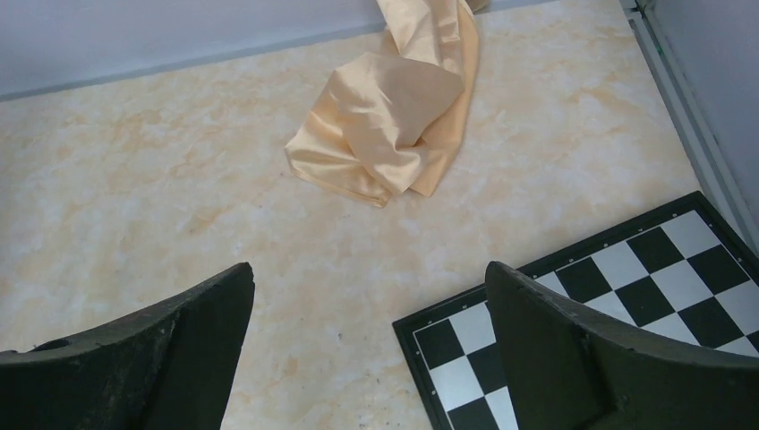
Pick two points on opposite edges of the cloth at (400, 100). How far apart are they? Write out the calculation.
True size ≈ 15.4 cm
Opposite edges: (345, 65), (461, 139)
Size in pixels = sqrt((461 - 345)^2 + (139 - 65)^2) = 138 px
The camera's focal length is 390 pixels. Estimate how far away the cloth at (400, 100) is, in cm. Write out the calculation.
Depth = focal length * true size / size in pixels = 390 * 15.4 / 138 = 43.5 cm
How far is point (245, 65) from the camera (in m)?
0.55
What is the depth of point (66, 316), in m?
0.44
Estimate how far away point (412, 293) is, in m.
0.39
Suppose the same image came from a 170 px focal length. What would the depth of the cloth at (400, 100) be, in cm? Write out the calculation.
Depth = focal length * true size / size in pixels = 170 * 15.4 / 138 = 19.0 cm
